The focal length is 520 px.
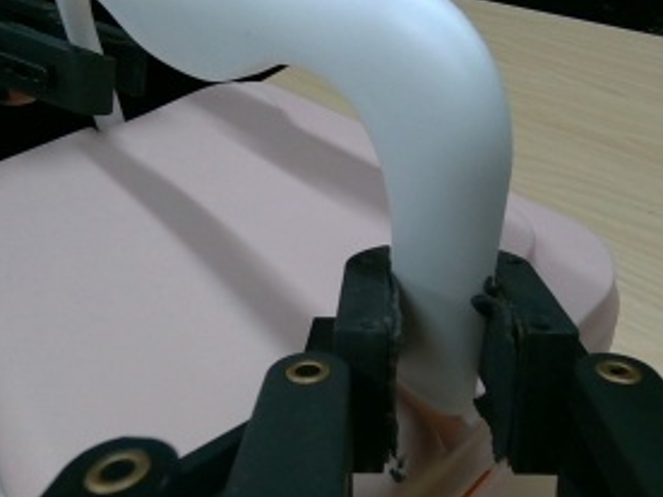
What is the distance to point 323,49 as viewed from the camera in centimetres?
8.2

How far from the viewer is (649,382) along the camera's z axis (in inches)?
2.48

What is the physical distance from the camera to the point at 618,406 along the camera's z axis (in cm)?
5.9

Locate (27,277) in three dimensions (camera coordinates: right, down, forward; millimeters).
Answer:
(-92, 9, 170)

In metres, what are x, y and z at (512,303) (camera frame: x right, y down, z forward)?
(0.028, 0.008, 0.078)

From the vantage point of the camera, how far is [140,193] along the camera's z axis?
201 mm

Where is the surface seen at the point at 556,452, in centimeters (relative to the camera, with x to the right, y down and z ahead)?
(3.3, 3.0, 7.2)

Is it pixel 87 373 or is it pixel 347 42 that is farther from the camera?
pixel 87 373

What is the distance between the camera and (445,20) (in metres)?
0.07

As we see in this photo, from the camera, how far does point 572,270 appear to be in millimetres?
151

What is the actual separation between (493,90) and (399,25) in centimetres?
1.6

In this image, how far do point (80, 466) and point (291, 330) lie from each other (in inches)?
2.78

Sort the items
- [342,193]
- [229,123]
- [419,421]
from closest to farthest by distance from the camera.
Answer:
[419,421], [342,193], [229,123]

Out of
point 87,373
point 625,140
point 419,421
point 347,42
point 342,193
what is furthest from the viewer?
point 625,140

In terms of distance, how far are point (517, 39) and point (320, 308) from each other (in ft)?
1.69

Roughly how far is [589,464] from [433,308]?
0.03 meters

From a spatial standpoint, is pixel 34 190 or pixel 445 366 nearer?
pixel 445 366

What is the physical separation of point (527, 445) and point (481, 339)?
2.1 cm

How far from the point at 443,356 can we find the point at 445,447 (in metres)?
0.02

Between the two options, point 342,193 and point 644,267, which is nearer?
point 342,193

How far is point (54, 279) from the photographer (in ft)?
0.55

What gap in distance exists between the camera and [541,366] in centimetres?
7.0

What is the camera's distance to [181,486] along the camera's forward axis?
0.200 feet
